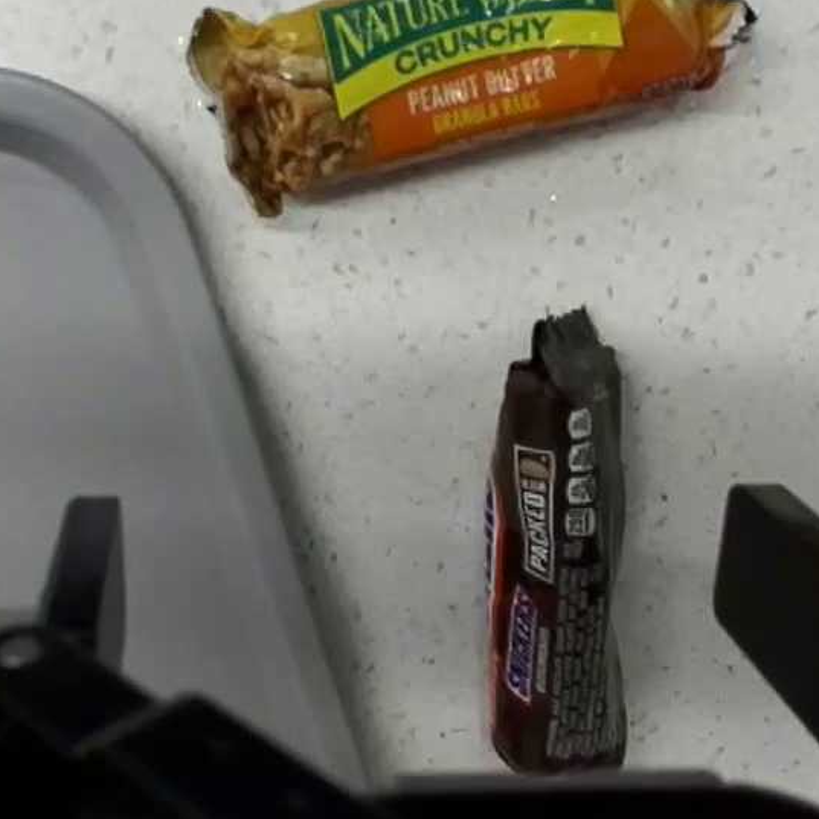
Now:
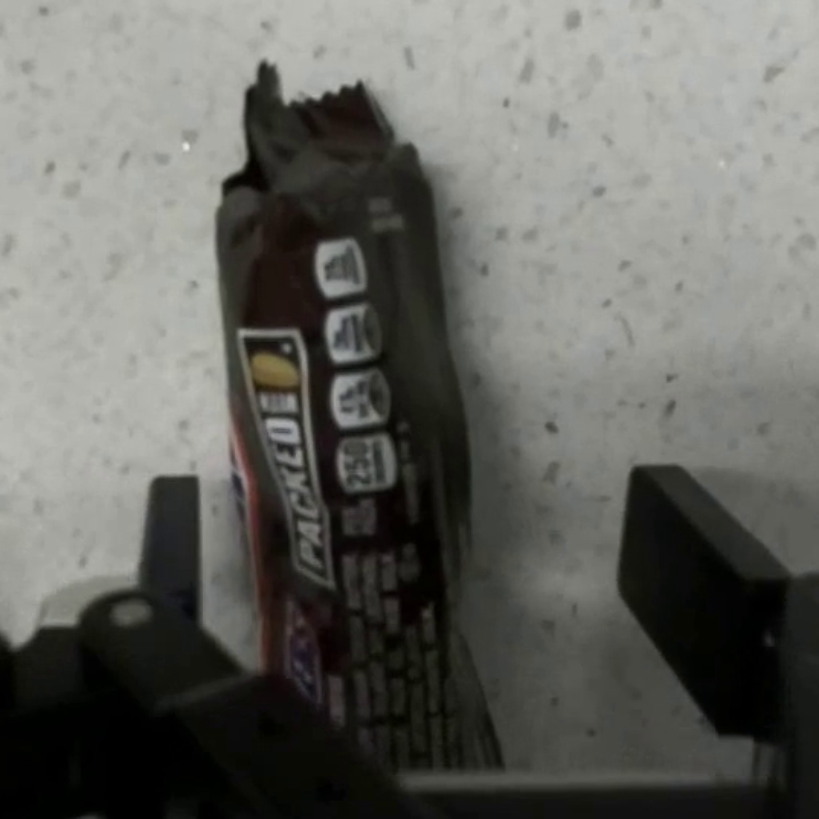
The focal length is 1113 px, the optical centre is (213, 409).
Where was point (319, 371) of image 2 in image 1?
[562, 474]
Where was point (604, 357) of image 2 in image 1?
[698, 461]
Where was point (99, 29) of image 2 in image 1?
[440, 265]
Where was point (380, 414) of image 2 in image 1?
[590, 497]
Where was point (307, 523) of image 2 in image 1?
[538, 547]
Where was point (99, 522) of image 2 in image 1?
[401, 531]
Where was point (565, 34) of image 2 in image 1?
[697, 286]
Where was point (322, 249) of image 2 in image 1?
[572, 414]
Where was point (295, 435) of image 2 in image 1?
[541, 503]
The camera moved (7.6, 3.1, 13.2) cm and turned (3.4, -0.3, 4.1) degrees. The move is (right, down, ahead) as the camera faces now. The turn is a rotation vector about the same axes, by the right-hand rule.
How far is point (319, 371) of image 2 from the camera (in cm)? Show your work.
Match in image 1: (562, 474)
Lens distortion: small
Without the rotation = (562, 474) rotated by (-3.4, 0.3, -4.1) degrees = (576, 515)
Disparity in x = 576 - 319 = 257 px
Pixels from centre = 576 - 213 = 363 px
Depth = (focal length · move right - pixels from centre · move ahead) / disparity = (1113 · 7.6 - 363 · 13.2) / 257 = (8458.8 - 4791.6) / 257 = 3667.2 / 257 = 14.3 cm
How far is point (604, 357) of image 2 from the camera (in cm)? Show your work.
Match in image 1: (698, 461)
Lens distortion: small
Without the rotation = (698, 461) rotated by (-3.4, 0.3, -4.1) degrees = (712, 492)
Disparity in y = 492 - 357 = 135 px
Pixels from centre = 492 - 409 = 83 px
Depth = (focal length · move down - pixels from centre · move ahead) / disparity = (1113 · 3.1 - 83 · 13.2) / 135 = (3450.3 - 1095.6) / 135 = 2354.7 / 135 = 17.4 cm
